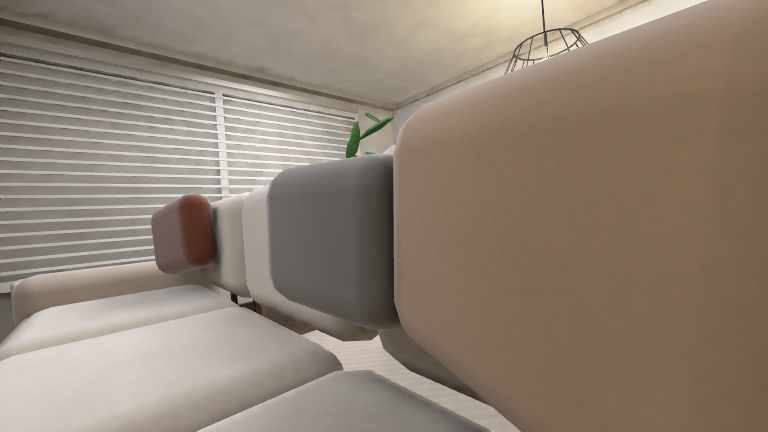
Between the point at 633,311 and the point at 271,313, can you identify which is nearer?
the point at 633,311

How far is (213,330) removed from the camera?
987 millimetres

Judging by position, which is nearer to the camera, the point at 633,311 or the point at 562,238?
the point at 633,311

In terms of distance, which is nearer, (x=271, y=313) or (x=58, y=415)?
(x=58, y=415)

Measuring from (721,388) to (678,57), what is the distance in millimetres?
157

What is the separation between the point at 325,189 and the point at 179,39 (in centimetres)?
374.2

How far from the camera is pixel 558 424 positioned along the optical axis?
0.220 meters

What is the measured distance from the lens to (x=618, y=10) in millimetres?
3104

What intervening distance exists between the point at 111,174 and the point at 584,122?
3939mm

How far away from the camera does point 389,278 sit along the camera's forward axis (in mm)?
450

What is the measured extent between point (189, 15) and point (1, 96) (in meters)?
1.622

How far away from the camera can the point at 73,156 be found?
9.644 feet

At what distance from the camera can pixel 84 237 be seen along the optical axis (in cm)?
296.1

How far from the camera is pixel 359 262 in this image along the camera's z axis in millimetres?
457

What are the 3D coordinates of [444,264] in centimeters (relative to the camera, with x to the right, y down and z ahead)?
(6.1, 4.9, 32.6)

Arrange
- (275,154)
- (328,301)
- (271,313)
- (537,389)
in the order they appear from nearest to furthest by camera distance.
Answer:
(537,389) → (328,301) → (271,313) → (275,154)

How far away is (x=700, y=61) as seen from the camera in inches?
5.86

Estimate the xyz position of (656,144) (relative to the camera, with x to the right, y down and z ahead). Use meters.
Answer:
(0.137, -0.036, 0.161)

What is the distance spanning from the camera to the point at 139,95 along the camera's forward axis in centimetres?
328.3

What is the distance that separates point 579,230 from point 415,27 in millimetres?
3643

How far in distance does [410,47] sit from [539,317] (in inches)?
156.56

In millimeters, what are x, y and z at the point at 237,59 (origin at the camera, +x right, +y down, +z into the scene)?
(-1669, -1783, 3656)

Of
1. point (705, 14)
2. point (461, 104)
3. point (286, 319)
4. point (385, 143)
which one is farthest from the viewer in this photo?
point (385, 143)
